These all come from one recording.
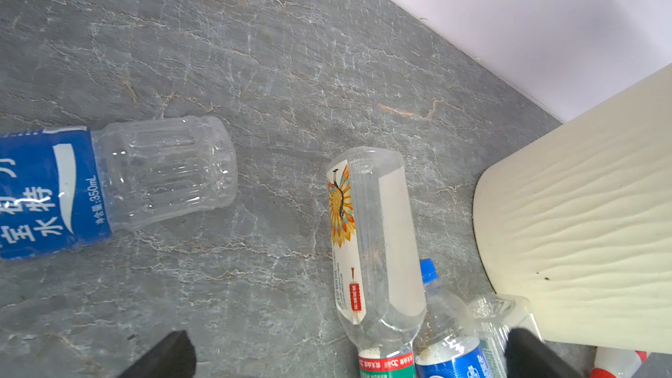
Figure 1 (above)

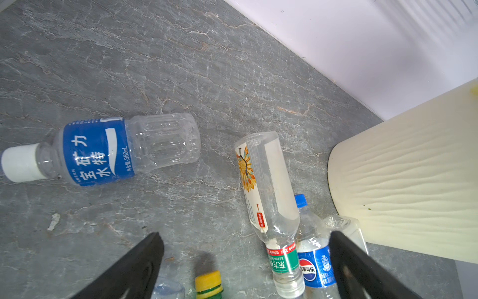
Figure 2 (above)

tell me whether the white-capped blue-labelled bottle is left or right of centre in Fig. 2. left
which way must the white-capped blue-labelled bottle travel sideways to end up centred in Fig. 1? right
